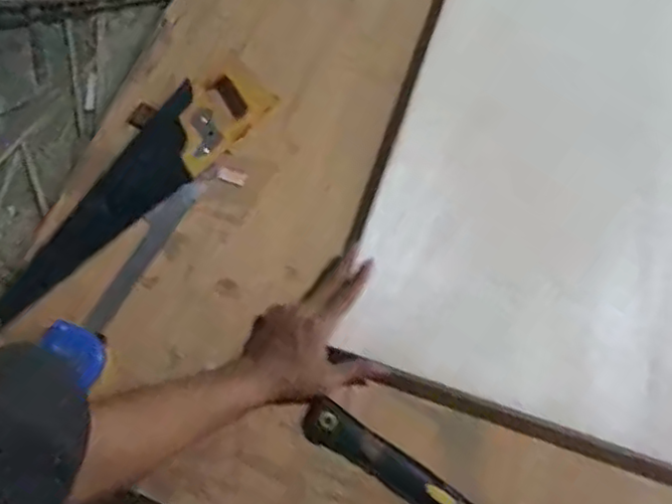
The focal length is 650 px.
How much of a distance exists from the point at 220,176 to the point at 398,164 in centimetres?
20.4

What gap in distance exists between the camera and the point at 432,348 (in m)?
0.657

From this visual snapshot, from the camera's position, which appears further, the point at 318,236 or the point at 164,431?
the point at 318,236

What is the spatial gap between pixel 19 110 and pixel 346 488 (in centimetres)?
143.1

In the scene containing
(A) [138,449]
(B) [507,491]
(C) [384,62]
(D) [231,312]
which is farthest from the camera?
(C) [384,62]

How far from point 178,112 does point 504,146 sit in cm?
37.3

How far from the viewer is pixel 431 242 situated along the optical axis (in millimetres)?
679

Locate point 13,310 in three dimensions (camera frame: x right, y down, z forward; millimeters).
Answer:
(-345, 61, 699)

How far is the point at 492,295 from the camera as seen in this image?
2.201ft

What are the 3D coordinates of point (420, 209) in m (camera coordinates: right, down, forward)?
(0.088, -0.046, 0.687)

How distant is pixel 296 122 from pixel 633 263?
401 mm

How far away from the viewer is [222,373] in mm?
606

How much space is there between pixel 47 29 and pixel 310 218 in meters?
1.351

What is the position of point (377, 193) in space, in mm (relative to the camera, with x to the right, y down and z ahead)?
(45, -64, 701)

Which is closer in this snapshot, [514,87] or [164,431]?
[164,431]

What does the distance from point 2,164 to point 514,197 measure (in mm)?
1383

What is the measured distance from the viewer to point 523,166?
708 millimetres

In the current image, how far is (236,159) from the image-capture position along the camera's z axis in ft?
2.451

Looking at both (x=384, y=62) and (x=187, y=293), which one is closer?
(x=187, y=293)

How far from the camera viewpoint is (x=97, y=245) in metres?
0.725

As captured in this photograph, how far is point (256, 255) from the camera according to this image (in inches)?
28.80

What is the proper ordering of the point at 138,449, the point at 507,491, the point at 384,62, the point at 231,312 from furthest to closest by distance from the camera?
the point at 384,62, the point at 231,312, the point at 507,491, the point at 138,449

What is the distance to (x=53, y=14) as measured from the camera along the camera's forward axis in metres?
1.727
